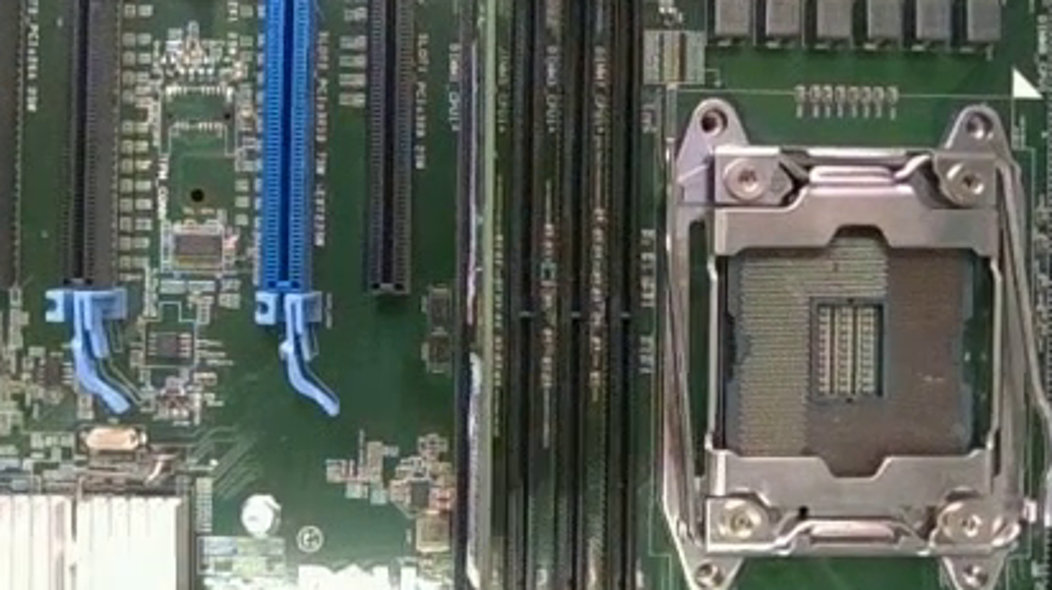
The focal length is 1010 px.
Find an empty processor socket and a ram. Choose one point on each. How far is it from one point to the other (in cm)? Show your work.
Empty processor socket: at (856, 328), depth ≈ 21.0 cm
Ram: at (478, 251), depth ≈ 20.7 cm
Difference across the image ≈ 8.1 cm
Depth difference = 21.0 − 20.7 = 0.3 cm
Distance = √(difference across the image² + depth difference²) = √(8.1² + 0.3²) = 8.1 cm
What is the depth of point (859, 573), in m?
0.211
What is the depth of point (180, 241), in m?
0.211
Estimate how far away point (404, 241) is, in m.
0.208
